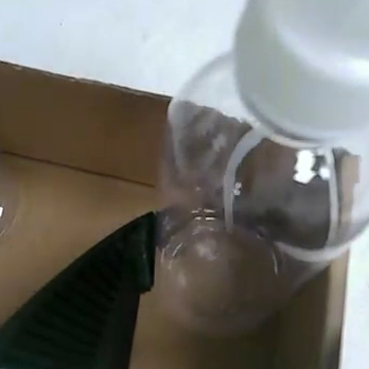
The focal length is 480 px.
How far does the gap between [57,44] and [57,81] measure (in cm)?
8.5

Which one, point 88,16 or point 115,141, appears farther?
point 88,16

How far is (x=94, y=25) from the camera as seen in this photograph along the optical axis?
21.7 centimetres

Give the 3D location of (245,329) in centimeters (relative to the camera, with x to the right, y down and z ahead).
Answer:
(2.0, 4.8, 15.8)

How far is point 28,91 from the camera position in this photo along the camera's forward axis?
0.14 metres

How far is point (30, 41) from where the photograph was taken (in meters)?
0.21

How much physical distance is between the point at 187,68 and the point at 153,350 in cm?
11.6

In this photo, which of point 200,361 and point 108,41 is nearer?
point 200,361

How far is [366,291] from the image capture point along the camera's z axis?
6.64 inches

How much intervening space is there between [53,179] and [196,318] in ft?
0.24

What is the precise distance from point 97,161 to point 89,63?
5.8cm

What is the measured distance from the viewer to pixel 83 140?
0.16 meters

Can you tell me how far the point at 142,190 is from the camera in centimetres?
17.8

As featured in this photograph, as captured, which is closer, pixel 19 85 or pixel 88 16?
pixel 19 85

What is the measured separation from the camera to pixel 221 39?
0.708 feet

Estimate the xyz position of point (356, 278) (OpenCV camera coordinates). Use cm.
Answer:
(6.2, 3.4, 17.0)

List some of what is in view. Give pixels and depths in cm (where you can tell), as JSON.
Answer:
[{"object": "capped bottle", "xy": [215, 281]}, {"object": "box", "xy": [63, 126], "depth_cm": 15.6}]

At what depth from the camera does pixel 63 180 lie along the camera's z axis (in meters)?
0.18
